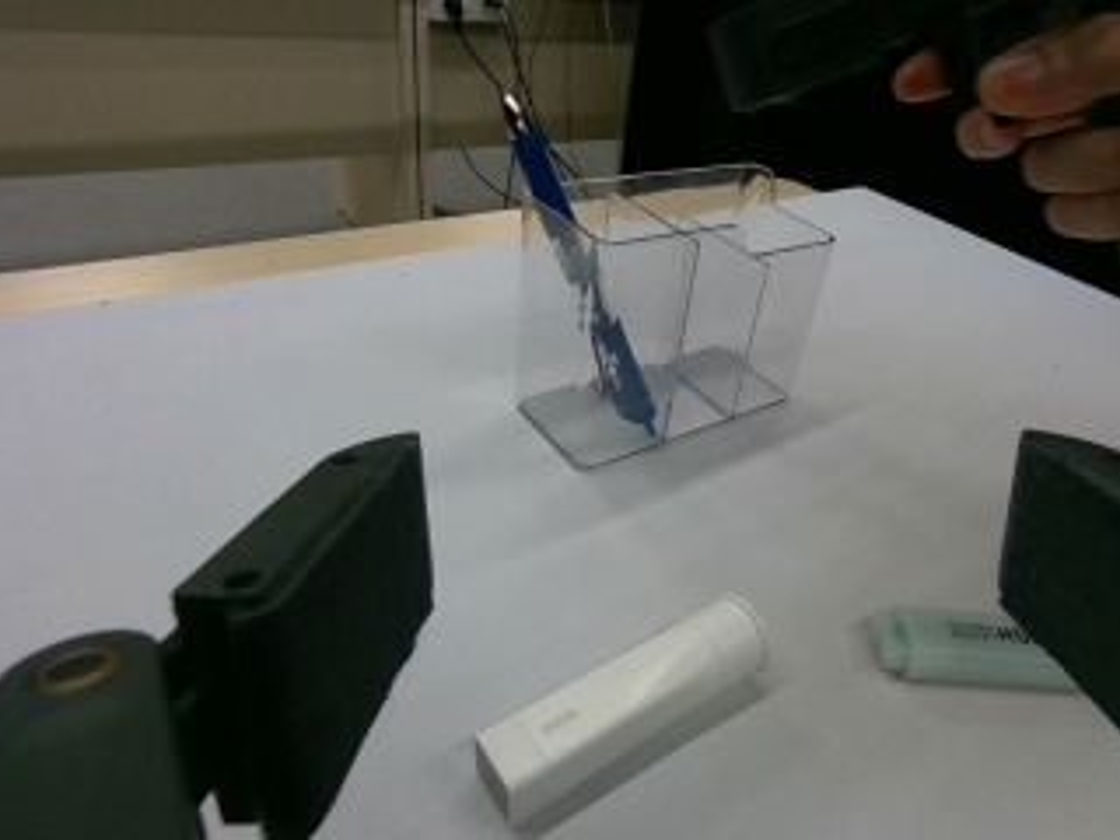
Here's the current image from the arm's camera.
Operator: How wide does the hand have to open to take the white tube at [540, 750]?
Robot: roughly 23 mm
Operator: To pick up the organizer, how wide is it across?
Robot: roughly 130 mm
Operator: Please tell me how long the white tube at [540, 750] is.
Robot: roughly 89 mm
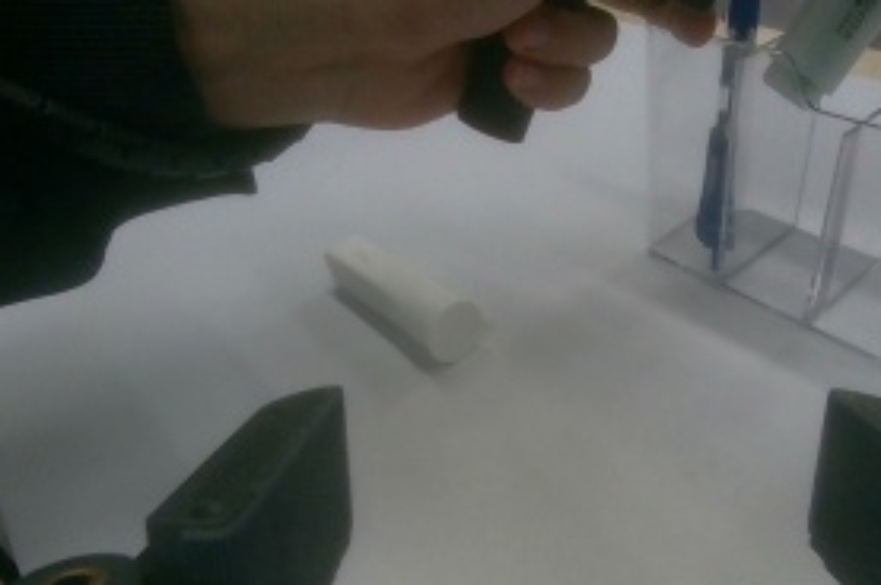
Operator: How wide does the hand have to open to take the white cylinder?
Robot: roughly 23 mm
